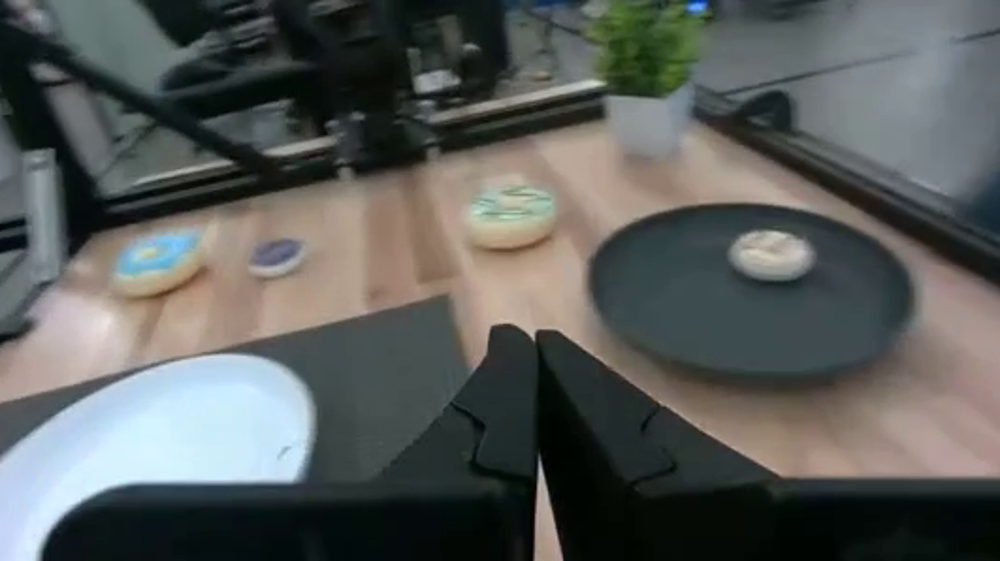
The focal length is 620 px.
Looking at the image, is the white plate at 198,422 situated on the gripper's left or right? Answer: My answer: left.
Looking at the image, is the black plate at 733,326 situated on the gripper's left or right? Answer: My answer: right.
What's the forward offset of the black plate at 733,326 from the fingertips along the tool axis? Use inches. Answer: 9.7 inches.
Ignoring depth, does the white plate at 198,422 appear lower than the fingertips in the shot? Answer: Yes.
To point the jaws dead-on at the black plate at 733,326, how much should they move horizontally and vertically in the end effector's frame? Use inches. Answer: It's 5.9 inches to the right and 4.9 inches down in the gripper's frame.
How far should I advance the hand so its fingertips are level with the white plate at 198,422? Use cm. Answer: Something like 22.7 centimeters.
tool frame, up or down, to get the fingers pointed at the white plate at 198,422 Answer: The gripper should go down.
